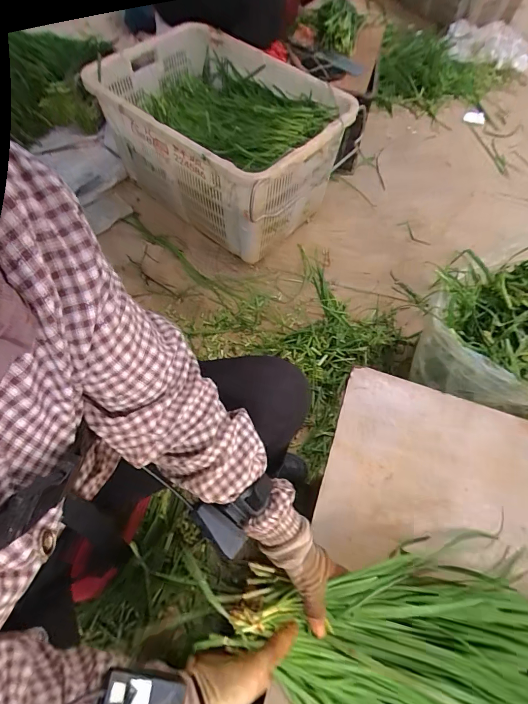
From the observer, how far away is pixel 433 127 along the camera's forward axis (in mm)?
1476

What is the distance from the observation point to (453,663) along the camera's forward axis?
0.422 metres

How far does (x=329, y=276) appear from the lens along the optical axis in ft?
3.602

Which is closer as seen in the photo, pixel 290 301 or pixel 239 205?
pixel 239 205

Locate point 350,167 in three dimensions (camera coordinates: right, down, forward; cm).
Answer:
(31.3, -66.9, 127.6)

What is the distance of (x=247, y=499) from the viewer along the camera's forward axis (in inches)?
15.97

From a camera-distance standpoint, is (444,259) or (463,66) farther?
(463,66)

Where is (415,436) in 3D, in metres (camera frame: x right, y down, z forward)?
(0.260, 0.146, 0.605)

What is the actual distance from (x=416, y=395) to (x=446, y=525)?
21.1 cm

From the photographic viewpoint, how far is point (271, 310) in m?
1.039

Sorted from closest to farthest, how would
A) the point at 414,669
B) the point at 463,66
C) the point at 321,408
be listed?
the point at 414,669 < the point at 321,408 < the point at 463,66

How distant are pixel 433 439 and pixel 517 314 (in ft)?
1.411

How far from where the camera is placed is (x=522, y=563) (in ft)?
1.683

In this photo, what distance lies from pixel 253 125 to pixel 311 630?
104.9cm

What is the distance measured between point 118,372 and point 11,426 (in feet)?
0.273

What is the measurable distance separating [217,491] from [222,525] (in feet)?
0.172

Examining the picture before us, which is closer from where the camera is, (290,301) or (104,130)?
(290,301)

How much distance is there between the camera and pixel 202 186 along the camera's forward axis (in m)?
0.908

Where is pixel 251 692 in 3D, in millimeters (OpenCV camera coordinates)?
(-13, 358, 369)

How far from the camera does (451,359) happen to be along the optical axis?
76.7 centimetres

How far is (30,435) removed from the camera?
9.64 inches

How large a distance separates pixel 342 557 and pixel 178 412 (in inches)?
13.30

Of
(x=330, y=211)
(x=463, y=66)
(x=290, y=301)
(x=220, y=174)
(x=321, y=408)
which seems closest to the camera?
(x=220, y=174)
